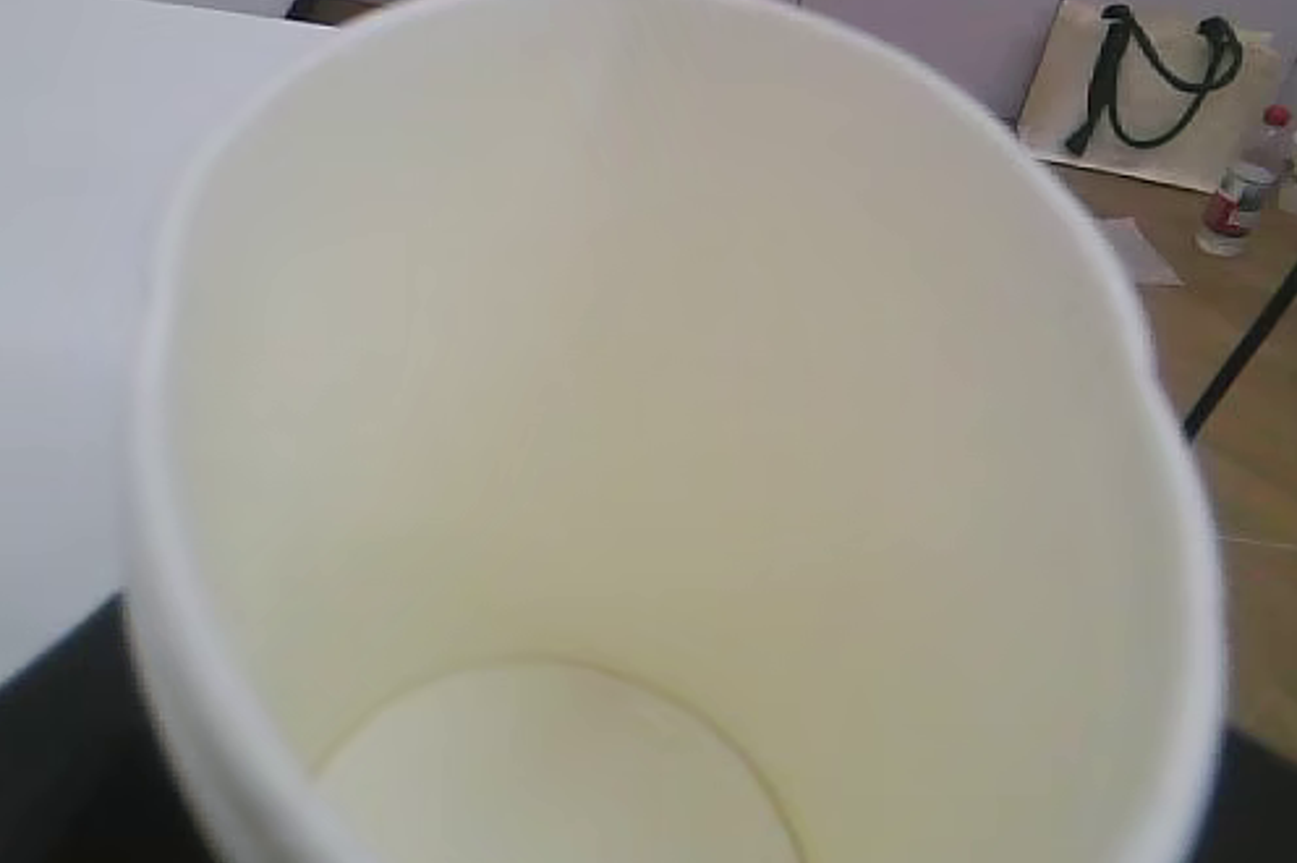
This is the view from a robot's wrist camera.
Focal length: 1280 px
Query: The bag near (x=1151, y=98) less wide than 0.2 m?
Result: no
